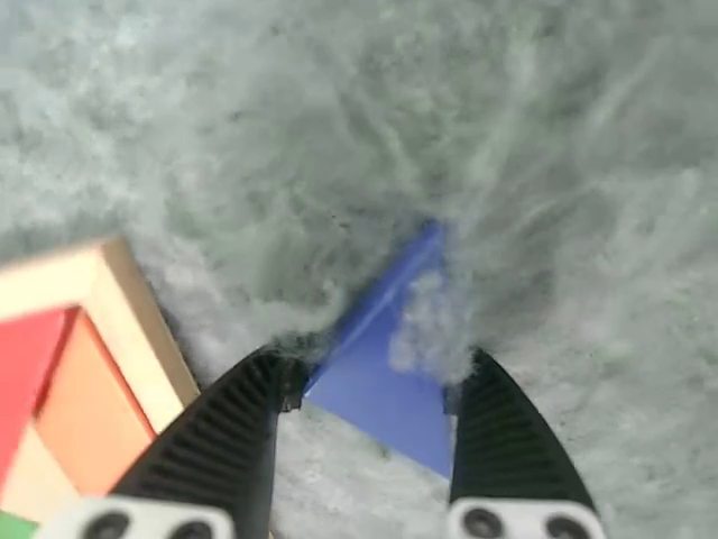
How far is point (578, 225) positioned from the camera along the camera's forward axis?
10.5 cm

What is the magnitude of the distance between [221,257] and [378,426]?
5.2 cm

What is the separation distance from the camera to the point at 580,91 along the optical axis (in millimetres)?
94

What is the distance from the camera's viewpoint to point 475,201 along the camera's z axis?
10.5 centimetres

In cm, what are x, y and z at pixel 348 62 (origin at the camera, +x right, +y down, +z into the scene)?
(-0.1, -3.7, 9.5)

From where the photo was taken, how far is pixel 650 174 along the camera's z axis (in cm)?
10.0

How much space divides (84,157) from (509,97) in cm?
8.6

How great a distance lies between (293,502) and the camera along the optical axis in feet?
0.48

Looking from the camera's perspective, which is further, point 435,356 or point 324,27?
point 435,356

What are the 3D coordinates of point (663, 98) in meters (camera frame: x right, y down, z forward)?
(0.057, -0.030, 0.094)

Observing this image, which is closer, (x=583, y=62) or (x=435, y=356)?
(x=583, y=62)

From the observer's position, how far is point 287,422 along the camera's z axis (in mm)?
133

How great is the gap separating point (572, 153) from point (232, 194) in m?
0.07

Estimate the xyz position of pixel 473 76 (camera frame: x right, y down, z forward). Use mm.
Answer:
(22, -34, 95)

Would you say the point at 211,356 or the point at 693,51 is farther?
the point at 211,356

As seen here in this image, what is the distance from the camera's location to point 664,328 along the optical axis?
0.373 feet

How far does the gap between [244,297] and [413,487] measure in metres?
0.07

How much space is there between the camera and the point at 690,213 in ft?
0.34

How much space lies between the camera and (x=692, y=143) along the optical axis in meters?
0.10

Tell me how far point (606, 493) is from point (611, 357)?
44 mm

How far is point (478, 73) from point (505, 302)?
49mm
